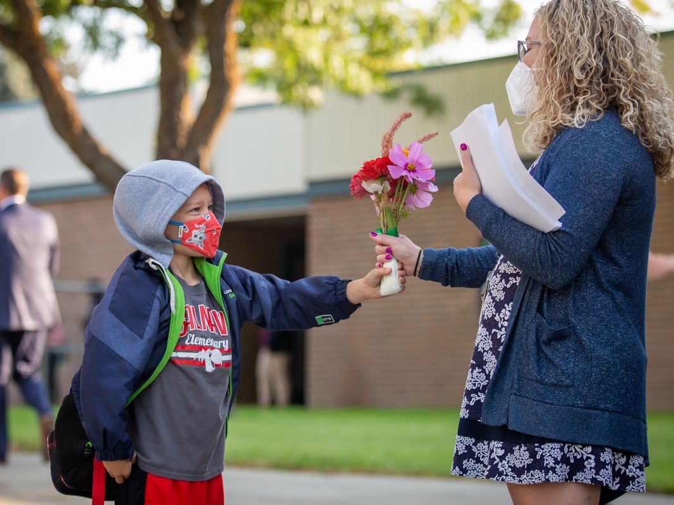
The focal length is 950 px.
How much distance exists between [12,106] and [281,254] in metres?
6.99

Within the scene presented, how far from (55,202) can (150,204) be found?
61.6 feet

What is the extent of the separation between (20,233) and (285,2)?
362cm

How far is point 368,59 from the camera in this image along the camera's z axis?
12.2 meters

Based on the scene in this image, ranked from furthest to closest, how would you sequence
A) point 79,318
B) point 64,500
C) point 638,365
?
1. point 79,318
2. point 64,500
3. point 638,365

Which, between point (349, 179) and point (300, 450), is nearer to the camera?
point (300, 450)

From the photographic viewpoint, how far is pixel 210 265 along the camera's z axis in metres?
3.58

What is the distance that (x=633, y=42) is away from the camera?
2823 millimetres

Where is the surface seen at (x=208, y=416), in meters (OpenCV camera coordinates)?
(-0.45, 0.58, 3.36)

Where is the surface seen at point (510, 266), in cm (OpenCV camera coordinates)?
(54, 4, 294)

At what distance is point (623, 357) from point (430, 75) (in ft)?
45.1

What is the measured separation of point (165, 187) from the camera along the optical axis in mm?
3461

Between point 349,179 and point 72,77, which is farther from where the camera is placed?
point 72,77

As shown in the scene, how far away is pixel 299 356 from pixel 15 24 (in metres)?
14.3

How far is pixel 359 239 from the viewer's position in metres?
17.3

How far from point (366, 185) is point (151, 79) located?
16165 millimetres

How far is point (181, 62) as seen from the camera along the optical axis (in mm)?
8065

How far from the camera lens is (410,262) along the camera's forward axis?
10.8 feet

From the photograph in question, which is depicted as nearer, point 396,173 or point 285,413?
point 396,173

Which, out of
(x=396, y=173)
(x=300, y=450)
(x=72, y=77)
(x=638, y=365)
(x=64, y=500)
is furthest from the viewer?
(x=72, y=77)

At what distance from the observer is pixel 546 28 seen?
9.43 ft

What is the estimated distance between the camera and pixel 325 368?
58.0ft

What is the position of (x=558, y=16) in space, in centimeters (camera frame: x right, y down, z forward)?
(66, -71, 285)
